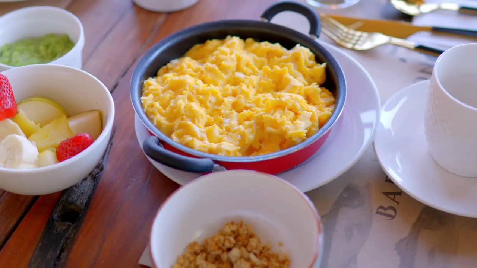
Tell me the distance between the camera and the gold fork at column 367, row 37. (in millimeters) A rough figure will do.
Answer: Approximately 619 millimeters.
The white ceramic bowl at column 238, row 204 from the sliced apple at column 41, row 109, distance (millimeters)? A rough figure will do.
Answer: Approximately 180 millimeters.
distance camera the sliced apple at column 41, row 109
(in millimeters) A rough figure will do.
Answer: Approximately 510 millimeters.
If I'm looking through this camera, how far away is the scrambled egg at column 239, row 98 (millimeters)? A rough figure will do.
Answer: Approximately 520 millimeters.
